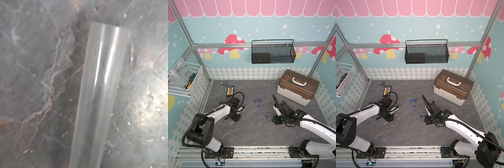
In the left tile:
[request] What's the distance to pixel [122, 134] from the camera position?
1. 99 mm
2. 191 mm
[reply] 1
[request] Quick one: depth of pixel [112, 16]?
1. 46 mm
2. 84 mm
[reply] 2
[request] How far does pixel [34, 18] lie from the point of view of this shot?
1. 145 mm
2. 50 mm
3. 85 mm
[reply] 3
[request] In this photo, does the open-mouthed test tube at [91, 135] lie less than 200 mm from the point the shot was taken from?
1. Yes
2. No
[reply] 1
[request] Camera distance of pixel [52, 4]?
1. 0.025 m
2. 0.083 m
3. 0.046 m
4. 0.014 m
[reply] 2
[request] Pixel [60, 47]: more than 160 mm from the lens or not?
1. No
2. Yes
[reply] 1
